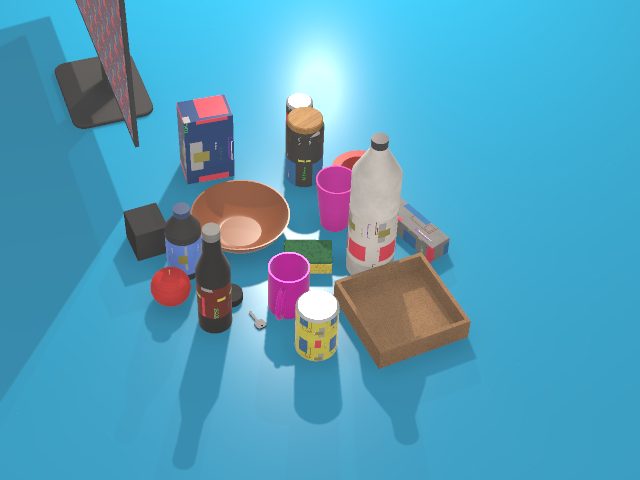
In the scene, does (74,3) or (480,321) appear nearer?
(480,321)

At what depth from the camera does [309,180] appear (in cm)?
239.9

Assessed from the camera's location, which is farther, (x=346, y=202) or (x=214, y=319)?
(x=346, y=202)

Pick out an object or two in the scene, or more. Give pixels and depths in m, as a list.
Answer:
- tray (401, 310): 2.199 m
- box (145, 231): 2.227 m

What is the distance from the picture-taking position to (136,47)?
2.714 metres

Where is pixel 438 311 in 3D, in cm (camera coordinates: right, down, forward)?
(21.2, 12.8, 220.0)

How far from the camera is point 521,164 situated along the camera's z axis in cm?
248.4

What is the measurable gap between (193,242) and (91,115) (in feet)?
1.668

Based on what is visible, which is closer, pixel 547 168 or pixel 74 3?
pixel 547 168

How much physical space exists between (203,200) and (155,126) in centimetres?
28.4

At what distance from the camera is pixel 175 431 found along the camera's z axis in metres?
2.007

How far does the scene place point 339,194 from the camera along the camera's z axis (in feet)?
7.378

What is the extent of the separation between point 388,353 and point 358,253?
8.28 inches

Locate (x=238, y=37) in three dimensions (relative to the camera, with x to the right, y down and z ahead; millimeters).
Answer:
(-183, -454, 2751)

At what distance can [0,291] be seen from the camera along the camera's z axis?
2.206m

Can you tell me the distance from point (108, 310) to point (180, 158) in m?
0.400

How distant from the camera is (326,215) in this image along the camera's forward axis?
90.71 inches

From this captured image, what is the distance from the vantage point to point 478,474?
1966 millimetres
